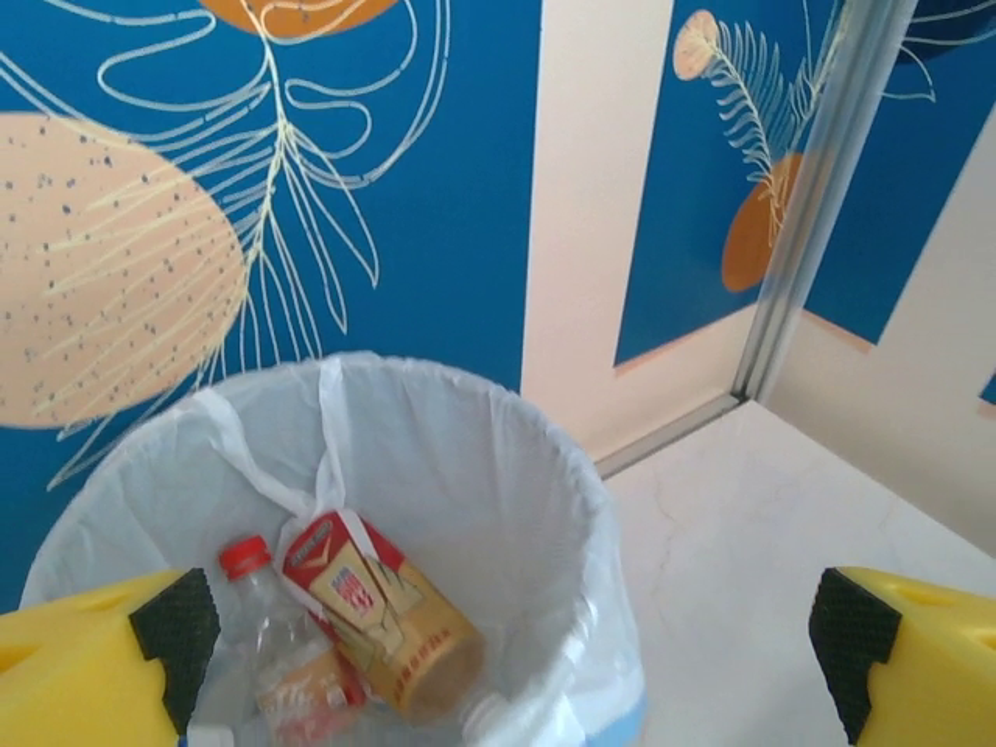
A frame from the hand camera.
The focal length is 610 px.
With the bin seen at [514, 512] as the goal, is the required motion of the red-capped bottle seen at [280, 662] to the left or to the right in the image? Right
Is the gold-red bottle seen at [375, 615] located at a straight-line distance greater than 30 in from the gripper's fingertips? No
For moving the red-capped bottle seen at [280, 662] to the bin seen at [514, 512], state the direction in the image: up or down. Up
